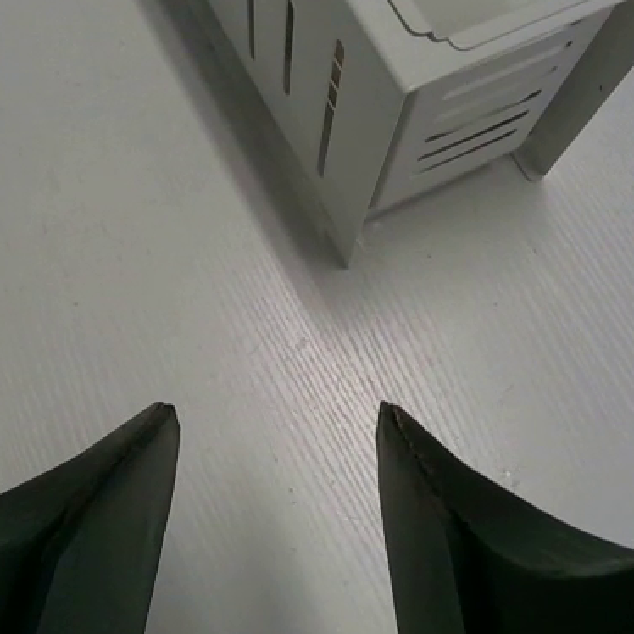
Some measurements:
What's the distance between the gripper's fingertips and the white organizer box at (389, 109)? approximately 98 mm
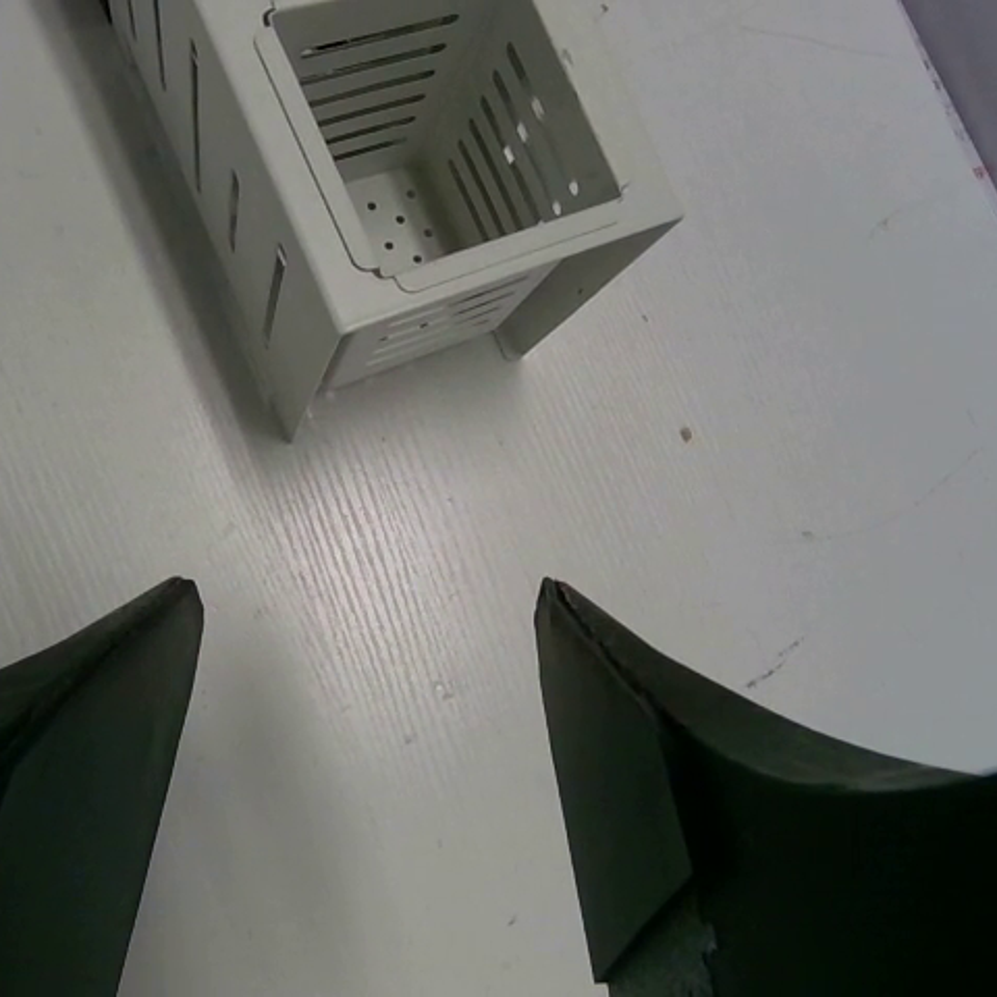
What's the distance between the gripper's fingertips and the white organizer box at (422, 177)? approximately 228 mm
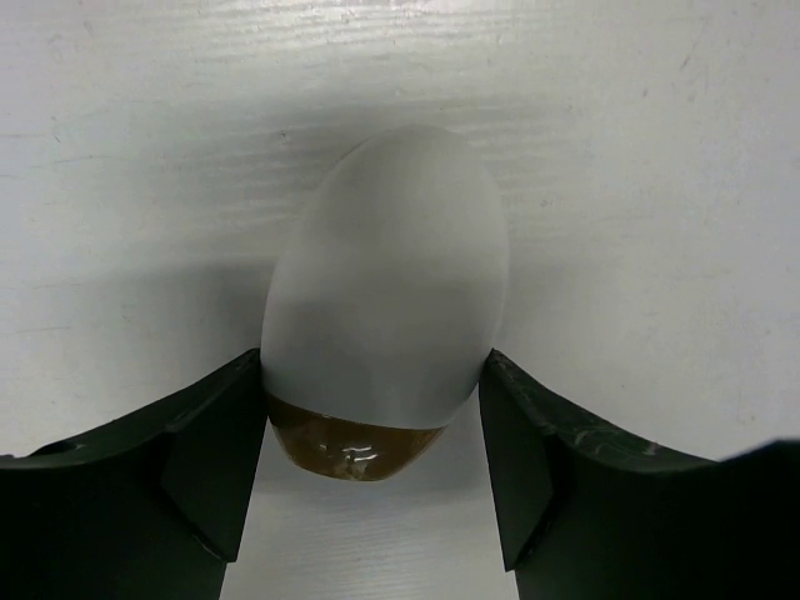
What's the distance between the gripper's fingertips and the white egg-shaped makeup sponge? approximately 30 mm
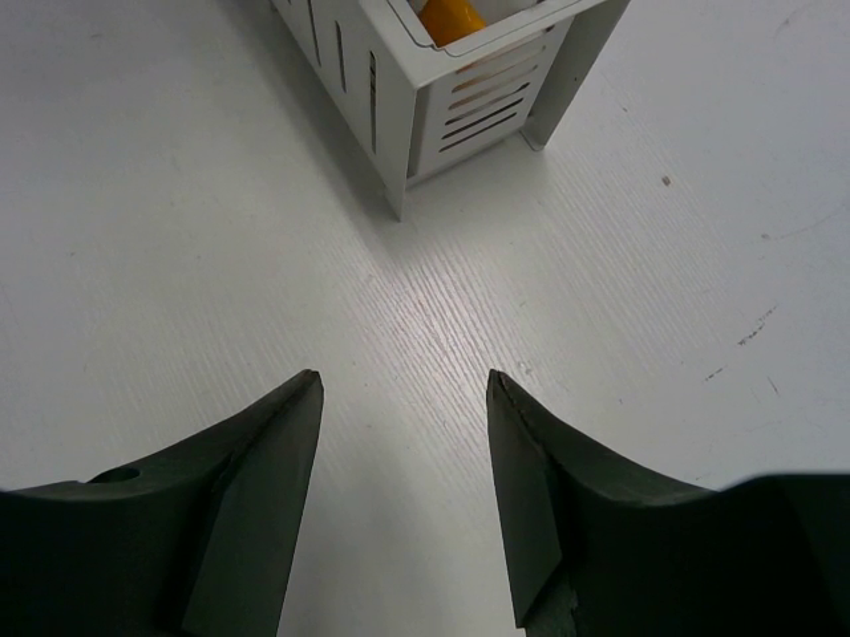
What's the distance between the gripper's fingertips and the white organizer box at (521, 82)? approximately 181 mm
